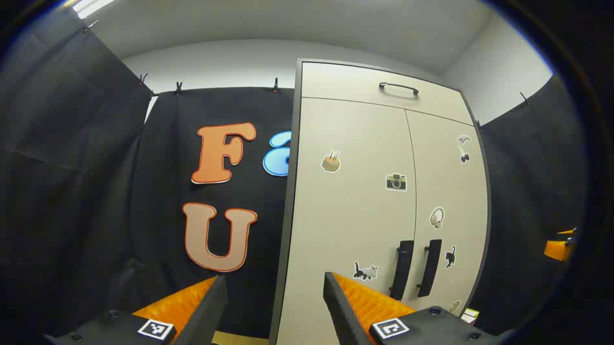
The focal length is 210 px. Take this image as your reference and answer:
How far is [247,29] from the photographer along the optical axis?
5.655 feet

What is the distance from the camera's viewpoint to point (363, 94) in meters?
0.48

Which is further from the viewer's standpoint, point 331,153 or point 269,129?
point 269,129

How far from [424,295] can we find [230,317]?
0.81m

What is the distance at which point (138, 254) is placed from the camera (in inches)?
23.44

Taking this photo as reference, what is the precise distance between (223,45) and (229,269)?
92.58 inches

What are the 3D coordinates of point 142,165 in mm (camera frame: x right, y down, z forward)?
(-729, -49, 705)

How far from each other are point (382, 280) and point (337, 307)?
33.3cm

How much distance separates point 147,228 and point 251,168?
0.56 m

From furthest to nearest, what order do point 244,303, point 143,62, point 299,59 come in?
point 143,62 > point 244,303 > point 299,59

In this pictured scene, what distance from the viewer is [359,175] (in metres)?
0.42

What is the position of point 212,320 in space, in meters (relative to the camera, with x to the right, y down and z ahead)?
(-0.053, 0.104, 0.085)

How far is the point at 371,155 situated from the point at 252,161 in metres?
0.55

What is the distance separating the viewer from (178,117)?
85.4cm

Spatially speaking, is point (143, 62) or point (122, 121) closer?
point (122, 121)

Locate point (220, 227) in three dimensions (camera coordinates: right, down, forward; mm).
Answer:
(-346, 255, 756)

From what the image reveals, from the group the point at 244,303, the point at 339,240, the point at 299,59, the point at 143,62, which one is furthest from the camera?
the point at 143,62

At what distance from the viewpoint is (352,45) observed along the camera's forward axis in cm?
200.7

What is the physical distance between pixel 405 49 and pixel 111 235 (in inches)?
122.39

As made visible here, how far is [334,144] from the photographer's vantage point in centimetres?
43.4

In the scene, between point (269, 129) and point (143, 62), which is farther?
point (143, 62)

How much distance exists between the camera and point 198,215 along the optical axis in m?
0.75

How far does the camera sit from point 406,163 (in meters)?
0.43
